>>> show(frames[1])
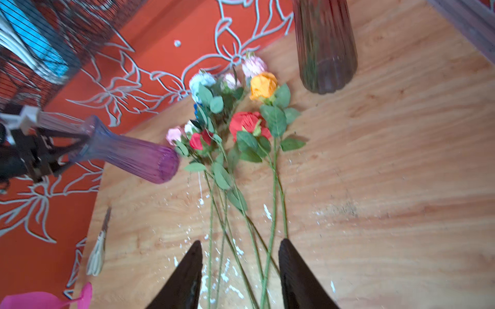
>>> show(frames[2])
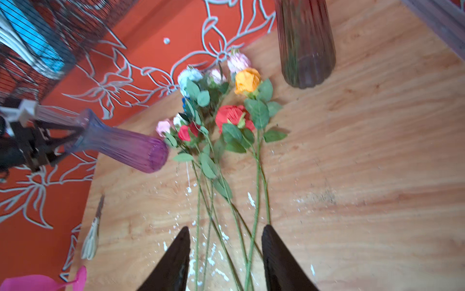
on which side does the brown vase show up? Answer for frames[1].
right
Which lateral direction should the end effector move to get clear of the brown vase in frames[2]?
left
